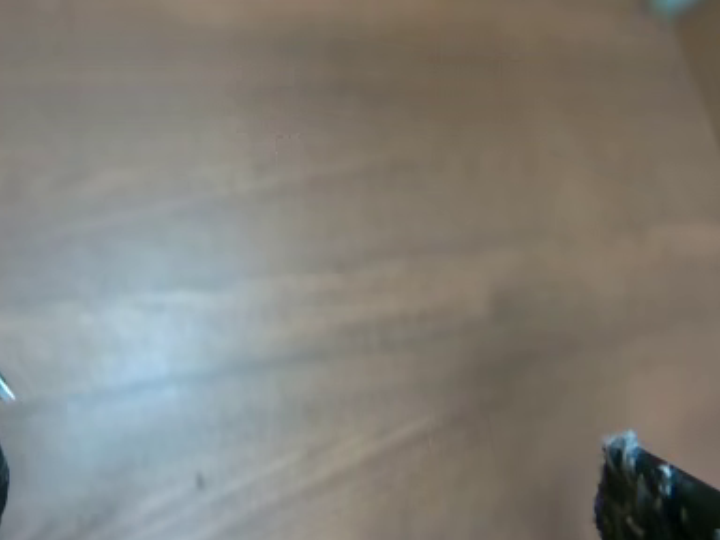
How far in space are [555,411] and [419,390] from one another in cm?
17.8

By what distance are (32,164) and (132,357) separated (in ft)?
0.629

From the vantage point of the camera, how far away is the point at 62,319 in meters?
0.489

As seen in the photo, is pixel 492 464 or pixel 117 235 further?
pixel 492 464

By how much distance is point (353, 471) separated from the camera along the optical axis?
22.58 inches

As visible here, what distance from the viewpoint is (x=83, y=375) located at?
485mm

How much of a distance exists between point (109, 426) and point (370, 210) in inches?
13.28

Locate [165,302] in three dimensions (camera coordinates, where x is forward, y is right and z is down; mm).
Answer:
(532, -174, 29)

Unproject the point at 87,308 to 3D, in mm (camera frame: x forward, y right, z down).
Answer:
(500, -232, 33)

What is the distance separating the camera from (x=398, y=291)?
2.130ft

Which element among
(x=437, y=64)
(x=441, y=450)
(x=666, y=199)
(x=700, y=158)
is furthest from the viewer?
(x=700, y=158)

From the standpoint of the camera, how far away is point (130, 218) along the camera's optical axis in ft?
1.763

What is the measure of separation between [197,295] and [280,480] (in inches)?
7.11

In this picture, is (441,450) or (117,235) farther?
(441,450)

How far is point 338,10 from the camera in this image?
721 millimetres

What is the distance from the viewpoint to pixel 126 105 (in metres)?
0.564

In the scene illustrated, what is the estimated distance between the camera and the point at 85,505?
1.515ft

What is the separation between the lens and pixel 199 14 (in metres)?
0.630

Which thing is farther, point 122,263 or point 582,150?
point 582,150

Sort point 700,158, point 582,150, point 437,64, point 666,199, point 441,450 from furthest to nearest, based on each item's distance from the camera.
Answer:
point 700,158
point 666,199
point 582,150
point 437,64
point 441,450

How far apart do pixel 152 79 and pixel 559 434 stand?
0.574 meters

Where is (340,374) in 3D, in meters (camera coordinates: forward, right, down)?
(0.594, -0.020, 0.100)

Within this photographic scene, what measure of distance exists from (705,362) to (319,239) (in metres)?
0.564
